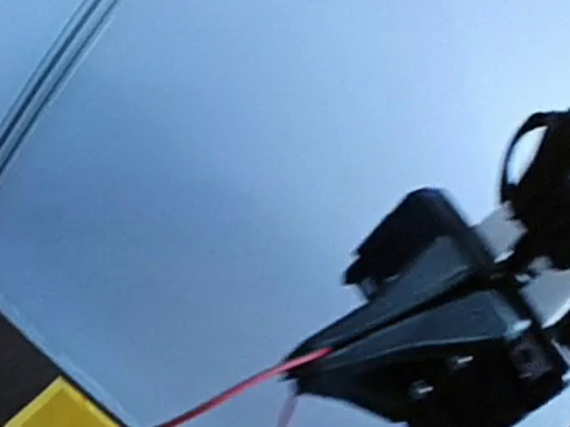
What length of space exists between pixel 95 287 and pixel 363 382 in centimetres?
60.7

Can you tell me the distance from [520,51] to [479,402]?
574 millimetres

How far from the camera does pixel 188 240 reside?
70.5 cm

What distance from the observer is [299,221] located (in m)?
0.694

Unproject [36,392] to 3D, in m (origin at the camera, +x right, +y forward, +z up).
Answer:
(-0.287, 0.592, -0.209)

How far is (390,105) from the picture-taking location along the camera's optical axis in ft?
2.216

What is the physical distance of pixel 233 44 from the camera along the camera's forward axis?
0.680 metres

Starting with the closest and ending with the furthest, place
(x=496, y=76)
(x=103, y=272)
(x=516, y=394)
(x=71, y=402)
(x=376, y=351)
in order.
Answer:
1. (x=376, y=351)
2. (x=516, y=394)
3. (x=71, y=402)
4. (x=496, y=76)
5. (x=103, y=272)

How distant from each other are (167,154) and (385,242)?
50.1cm

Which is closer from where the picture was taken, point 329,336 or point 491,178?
point 329,336

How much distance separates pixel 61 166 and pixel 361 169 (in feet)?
1.273

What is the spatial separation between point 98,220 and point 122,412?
26.0 cm

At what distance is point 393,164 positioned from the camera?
2.235ft

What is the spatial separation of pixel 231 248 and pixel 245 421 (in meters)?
0.234

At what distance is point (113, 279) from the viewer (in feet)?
2.351

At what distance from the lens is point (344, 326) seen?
18.0 centimetres

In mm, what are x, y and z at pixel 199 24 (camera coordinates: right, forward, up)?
(-103, 681, 238)

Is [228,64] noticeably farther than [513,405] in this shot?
Yes

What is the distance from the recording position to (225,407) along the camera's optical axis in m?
0.720

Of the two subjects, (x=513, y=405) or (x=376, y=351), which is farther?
(x=513, y=405)

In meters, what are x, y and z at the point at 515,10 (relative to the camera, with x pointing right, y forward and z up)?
(0.296, 0.653, 0.254)

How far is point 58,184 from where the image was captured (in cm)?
71.0

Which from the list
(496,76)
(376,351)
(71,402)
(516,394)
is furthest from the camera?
(496,76)
